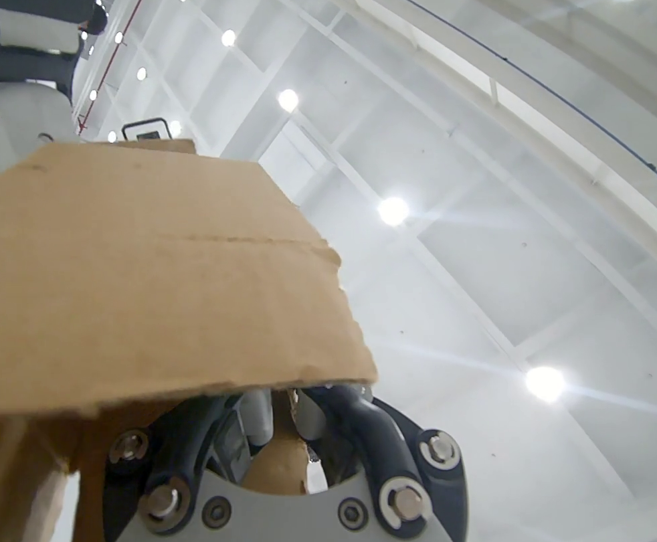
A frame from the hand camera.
- How far away does the point at 587,374 sit from the point where this was shot in feet? Number only.
= 15.3
- Estimate the distance from the camera to the point at 504,64. I need it in feet. Number only.
= 13.8
- How far from the camera would you say the point at 330,144 is in feet? Number only.
= 20.7
- Which is farther from the spot the photo was taken from, the point at 534,387 or the point at 306,195?
= point at 306,195
